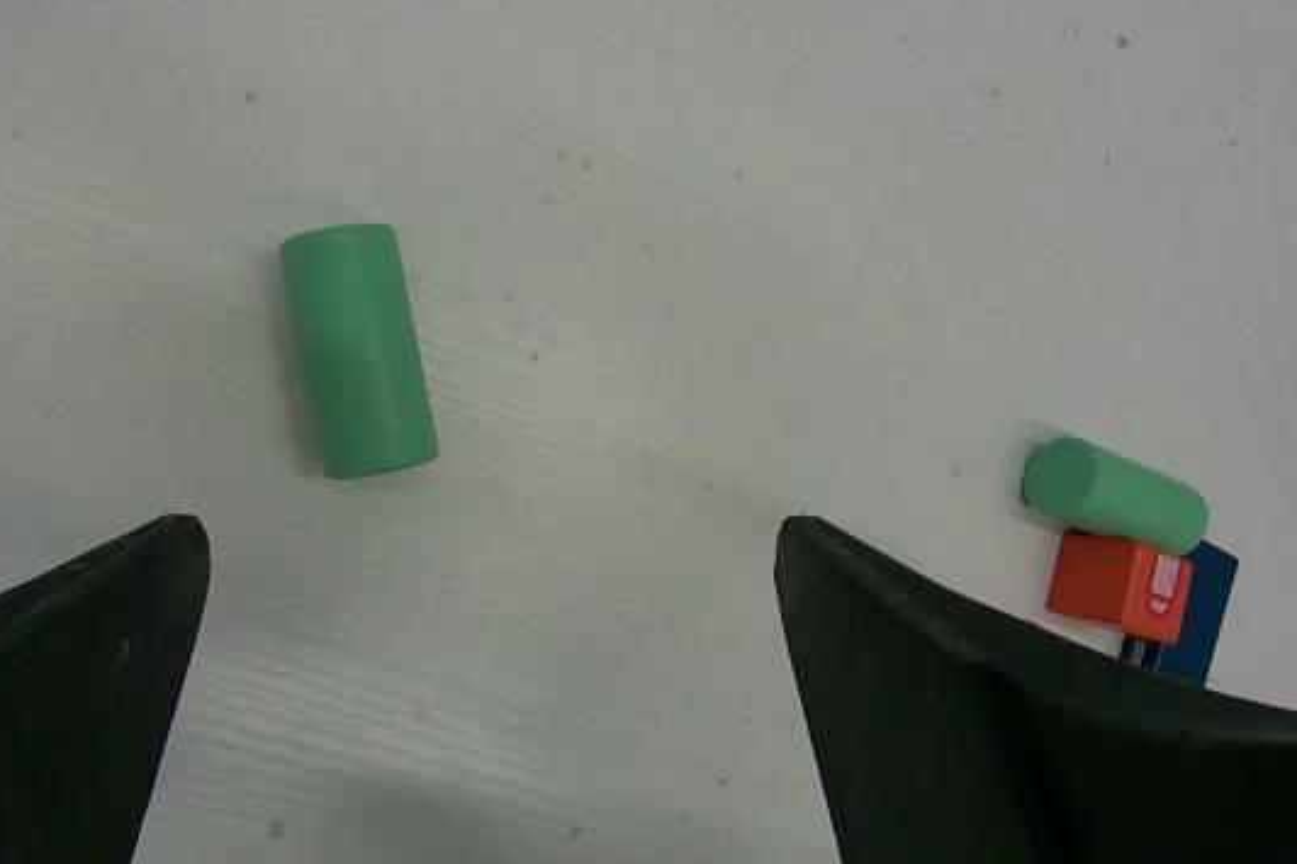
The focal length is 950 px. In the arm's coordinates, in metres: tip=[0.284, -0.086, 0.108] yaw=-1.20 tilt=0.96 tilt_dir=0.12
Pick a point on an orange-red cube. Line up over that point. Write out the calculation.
Orange-red cube: pixel (1120, 582)
Going straight down, the gripper lands at: (352, 547)
Offset right in the image ≈ 0.263 m
Offset up in the image ≈ -0.014 m
Image right, in the arm's axes = (cos(yaw), sin(yaw)) = (cos(-1.20), sin(-1.20)) = (0.362, -0.932)
Image up, in the arm's axes = (-sin(yaw), cos(yaw)) = (0.932, 0.362)
Move = offset right · image right + offset up · image up = 0.263 · (0.362, -0.932) + (-0.014) · (0.932, 0.362) = (0.082, -0.250) m
Target = tip + move = (0.284, -0.086) + (0.082, -0.250) = (0.366, -0.336) m
Distance to move = √(0.082² + (-0.250)²) = 0.263 m
Lined up already (within 0.02 m)? 0.263 ≥ 0.02, so no
